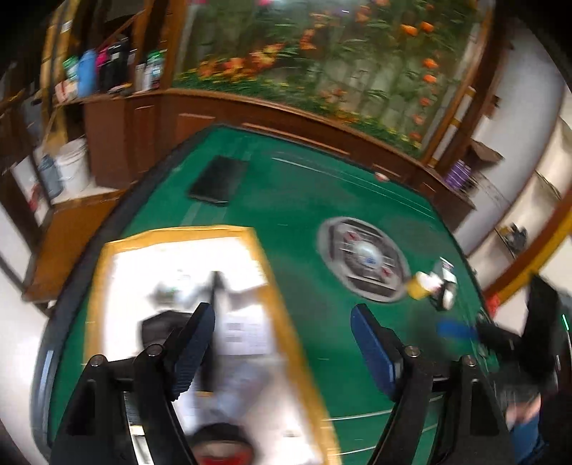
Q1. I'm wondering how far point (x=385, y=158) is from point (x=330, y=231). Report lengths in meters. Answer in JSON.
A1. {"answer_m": 1.166}

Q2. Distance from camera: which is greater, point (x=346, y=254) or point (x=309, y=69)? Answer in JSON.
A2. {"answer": "point (x=309, y=69)"}

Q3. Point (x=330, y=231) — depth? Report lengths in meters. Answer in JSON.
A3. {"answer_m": 0.382}

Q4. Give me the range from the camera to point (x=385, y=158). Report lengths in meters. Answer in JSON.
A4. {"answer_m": 1.233}

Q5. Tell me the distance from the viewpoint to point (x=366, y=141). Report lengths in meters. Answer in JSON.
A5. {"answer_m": 1.166}

